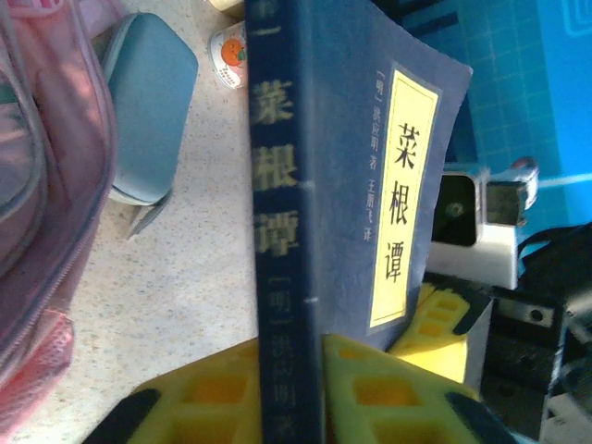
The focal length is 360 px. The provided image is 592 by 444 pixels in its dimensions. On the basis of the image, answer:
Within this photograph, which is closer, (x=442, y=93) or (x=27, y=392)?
(x=442, y=93)

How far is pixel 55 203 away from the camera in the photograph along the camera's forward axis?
0.23 metres

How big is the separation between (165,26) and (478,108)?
1.623 feet

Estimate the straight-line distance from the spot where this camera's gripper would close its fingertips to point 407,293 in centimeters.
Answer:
7.1

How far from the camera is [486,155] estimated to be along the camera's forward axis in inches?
23.29

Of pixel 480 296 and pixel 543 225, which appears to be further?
pixel 543 225

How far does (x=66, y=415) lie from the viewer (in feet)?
0.80

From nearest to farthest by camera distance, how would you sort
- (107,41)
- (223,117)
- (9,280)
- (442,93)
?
(442,93) → (9,280) → (107,41) → (223,117)

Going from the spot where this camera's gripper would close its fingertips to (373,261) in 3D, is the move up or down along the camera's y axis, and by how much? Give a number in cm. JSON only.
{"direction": "up", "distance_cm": 2.1}

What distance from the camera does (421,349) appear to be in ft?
0.46

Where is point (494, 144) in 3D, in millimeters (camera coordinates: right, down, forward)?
(325, -126, 585)

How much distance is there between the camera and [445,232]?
201 mm

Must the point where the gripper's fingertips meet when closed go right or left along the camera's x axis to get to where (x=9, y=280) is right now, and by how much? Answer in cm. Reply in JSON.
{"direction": "left", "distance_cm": 17.0}

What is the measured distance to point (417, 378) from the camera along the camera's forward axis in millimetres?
67

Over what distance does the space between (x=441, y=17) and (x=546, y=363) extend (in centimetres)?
60.3

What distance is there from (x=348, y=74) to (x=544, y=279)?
213mm

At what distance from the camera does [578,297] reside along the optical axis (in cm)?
21.7

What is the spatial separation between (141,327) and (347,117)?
0.28 meters

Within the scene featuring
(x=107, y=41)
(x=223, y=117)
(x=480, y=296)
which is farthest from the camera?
(x=223, y=117)

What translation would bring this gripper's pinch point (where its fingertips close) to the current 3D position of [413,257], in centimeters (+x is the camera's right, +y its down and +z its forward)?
(4.6, -2.0, 5.4)

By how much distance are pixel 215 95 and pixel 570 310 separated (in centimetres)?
42.0

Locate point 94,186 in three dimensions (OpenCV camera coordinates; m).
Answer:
(-0.129, -0.023, 0.230)

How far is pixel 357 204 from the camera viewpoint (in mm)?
109

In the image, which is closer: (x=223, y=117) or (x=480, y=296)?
(x=480, y=296)

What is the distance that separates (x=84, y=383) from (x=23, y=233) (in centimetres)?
11.6

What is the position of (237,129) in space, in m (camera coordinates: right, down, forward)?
(-0.080, -0.125, 0.492)

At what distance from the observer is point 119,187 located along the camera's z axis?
0.903ft
